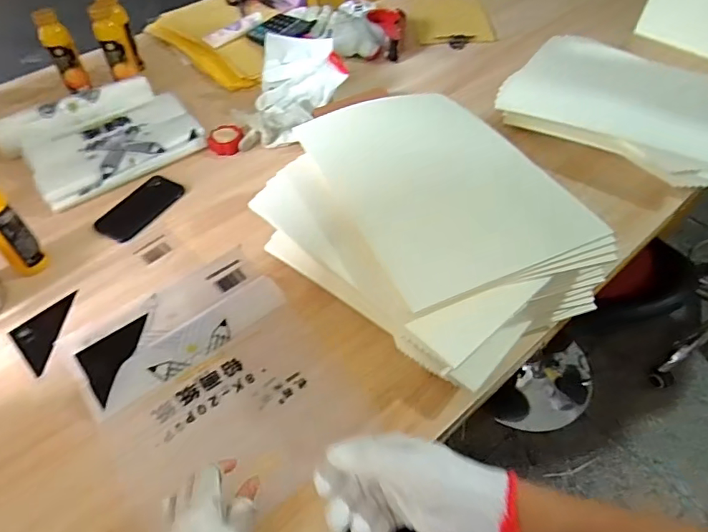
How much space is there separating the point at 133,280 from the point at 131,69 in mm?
502

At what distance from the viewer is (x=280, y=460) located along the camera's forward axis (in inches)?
21.50

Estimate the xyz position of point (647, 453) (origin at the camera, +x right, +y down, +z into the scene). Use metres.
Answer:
(0.778, 0.496, 1.313)

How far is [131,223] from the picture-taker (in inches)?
30.87

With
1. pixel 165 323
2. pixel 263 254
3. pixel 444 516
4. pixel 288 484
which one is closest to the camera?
pixel 444 516

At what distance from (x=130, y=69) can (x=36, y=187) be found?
0.323m

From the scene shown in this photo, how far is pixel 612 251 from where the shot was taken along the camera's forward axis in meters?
0.546

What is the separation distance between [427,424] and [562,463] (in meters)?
0.908

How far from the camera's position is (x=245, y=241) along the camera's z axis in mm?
757

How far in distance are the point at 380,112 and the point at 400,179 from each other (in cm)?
10.6

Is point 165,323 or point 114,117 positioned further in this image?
point 114,117

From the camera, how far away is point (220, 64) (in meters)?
1.052

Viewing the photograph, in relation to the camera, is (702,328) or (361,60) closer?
(361,60)

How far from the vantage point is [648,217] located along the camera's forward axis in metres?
0.730

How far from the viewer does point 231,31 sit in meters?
1.065

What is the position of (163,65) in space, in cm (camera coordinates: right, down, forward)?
(-42.7, -44.8, 109.8)

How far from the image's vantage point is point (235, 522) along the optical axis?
43.9 cm

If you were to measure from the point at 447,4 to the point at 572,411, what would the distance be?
1224 millimetres

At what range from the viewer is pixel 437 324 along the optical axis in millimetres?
514

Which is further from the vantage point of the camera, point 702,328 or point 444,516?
point 702,328

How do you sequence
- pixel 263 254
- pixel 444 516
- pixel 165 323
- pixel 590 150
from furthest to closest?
pixel 590 150 > pixel 263 254 > pixel 165 323 > pixel 444 516

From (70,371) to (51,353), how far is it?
4.5cm

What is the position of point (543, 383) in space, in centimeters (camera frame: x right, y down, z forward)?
(55.3, 34.3, 144.2)
